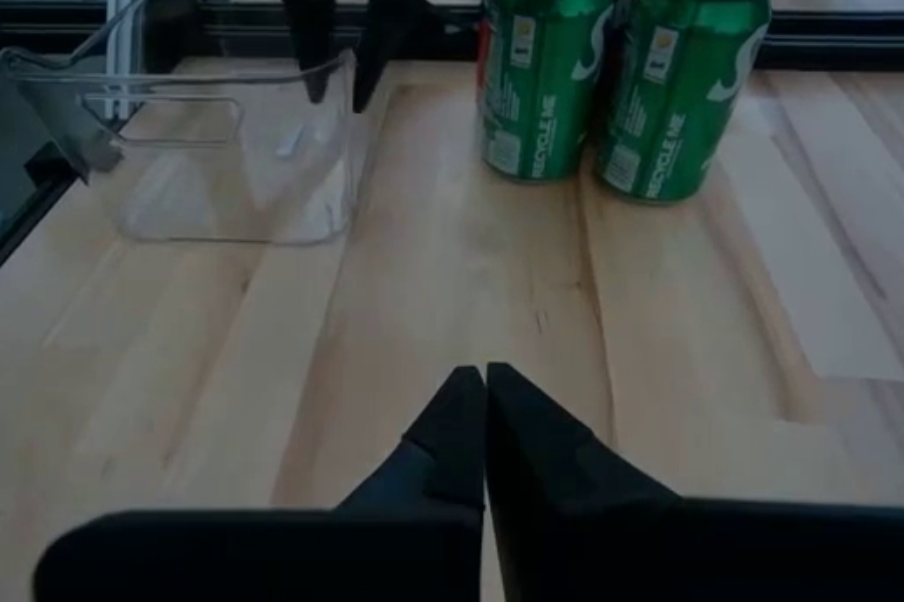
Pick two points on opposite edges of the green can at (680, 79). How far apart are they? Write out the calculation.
True span ≈ 5.7 cm
Edges: (625, 63), (736, 96)
Apparent span = √((736 - 625)² + (96 - 63)²) = 116 px
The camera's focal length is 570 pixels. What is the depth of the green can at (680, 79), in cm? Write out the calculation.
Depth = focal length × true span / apparent span = 570 × 5.7 / 116 = 28.0 cm
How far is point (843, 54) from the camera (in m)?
0.443
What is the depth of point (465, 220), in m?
0.337
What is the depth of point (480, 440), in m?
0.073
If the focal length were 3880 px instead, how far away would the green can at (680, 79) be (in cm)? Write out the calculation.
Depth = focal length × true span / apparent span = 3880 × 5.7 / 116 = 190.7 cm
